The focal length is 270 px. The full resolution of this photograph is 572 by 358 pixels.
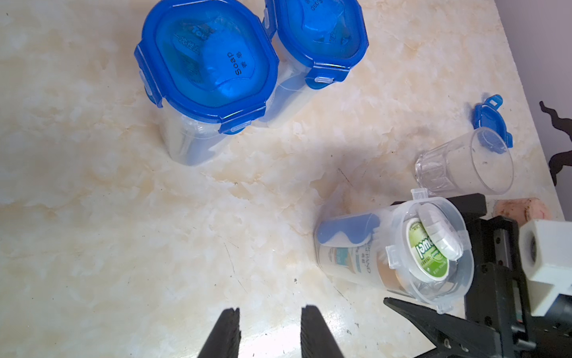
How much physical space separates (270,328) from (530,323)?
0.224 meters

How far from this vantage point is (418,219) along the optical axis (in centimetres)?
22.0

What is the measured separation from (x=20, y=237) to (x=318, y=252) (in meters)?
0.285

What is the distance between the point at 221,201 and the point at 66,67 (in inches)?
7.78

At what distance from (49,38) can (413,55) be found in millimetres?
521

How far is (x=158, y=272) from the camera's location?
0.829 ft

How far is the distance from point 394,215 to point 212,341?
0.188 metres

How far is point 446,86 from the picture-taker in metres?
0.502

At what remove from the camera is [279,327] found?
295 millimetres

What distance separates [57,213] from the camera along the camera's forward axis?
0.740 feet

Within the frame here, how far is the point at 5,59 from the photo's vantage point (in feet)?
0.744

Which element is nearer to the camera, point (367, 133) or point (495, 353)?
point (495, 353)

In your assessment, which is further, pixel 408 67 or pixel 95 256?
pixel 408 67

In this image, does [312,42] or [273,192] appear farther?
[273,192]

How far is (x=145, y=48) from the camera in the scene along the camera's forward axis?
146 mm

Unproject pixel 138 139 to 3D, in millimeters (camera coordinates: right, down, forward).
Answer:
(-153, -39, 265)

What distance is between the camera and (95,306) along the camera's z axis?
0.227m

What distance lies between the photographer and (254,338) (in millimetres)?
281

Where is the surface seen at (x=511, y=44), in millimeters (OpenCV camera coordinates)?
(566, -318, 706)

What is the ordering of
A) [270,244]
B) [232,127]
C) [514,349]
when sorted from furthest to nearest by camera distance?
[270,244], [514,349], [232,127]

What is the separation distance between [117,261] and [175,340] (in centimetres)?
8.9

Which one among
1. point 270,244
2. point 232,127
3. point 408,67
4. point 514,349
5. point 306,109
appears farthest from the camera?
point 408,67

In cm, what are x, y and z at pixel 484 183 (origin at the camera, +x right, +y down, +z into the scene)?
(24.1, 0.5, 34.5)
